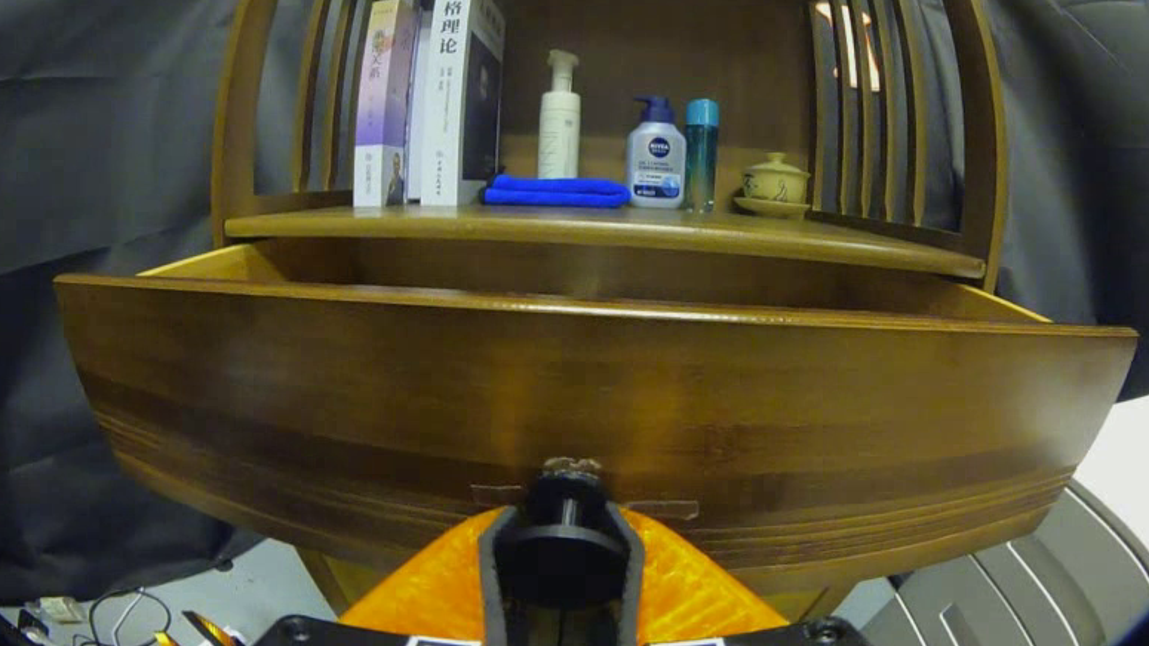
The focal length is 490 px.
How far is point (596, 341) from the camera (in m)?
0.13
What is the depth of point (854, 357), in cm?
12.7
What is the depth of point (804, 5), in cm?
46.9
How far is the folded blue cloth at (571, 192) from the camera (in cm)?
46.3
